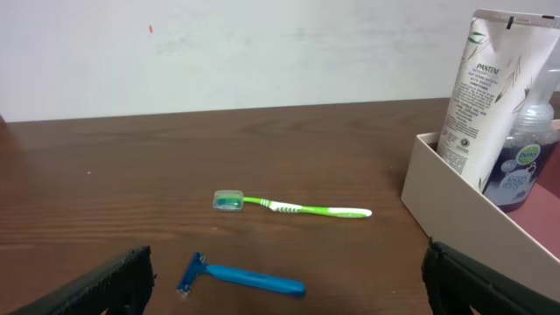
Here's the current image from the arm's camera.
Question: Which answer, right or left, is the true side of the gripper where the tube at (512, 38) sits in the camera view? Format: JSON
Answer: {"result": "right"}

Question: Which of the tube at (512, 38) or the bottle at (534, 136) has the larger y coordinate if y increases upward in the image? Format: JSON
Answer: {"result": "the tube"}

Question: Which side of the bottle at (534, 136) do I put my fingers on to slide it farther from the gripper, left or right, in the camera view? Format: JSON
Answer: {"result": "left"}

